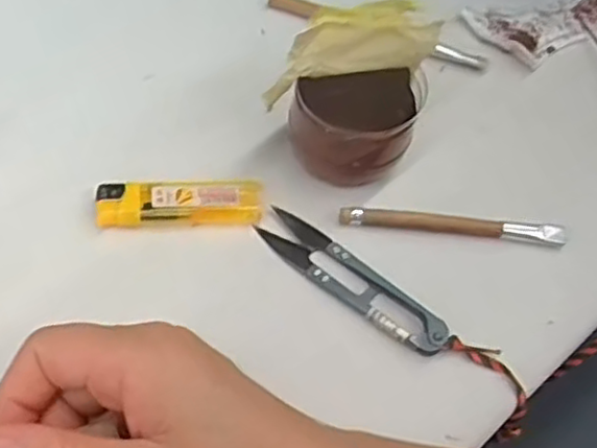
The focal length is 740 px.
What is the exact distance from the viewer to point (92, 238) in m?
0.349

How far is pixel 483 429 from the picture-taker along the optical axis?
1.061ft

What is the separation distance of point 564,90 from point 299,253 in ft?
0.641

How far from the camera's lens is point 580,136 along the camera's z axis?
428 mm

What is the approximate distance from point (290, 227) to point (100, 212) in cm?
9.1

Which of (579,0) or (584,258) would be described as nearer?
(584,258)

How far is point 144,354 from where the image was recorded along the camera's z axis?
0.225 m

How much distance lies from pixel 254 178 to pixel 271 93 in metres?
0.046

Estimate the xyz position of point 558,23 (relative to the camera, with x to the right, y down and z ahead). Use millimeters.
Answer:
(156, -119, 468)

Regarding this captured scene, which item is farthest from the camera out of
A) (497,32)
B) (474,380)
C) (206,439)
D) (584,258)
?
(497,32)

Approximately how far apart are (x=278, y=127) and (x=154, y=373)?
0.187 meters

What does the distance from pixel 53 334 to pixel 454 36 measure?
312mm

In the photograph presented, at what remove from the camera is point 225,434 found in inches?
8.63

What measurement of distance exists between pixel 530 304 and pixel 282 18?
21.1 centimetres

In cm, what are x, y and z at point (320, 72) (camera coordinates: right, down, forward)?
(1.0, -6.9, 34.8)

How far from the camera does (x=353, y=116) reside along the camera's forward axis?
1.281 ft

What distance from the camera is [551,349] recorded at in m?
0.354

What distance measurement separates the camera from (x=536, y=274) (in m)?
0.371

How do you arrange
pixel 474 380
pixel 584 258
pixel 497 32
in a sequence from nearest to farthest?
pixel 474 380, pixel 584 258, pixel 497 32

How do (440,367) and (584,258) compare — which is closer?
(440,367)

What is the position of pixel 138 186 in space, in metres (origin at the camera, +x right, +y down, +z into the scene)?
(-0.077, -0.018, 0.352)

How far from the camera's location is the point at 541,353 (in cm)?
34.7

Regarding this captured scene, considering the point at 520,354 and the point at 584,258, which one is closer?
the point at 520,354
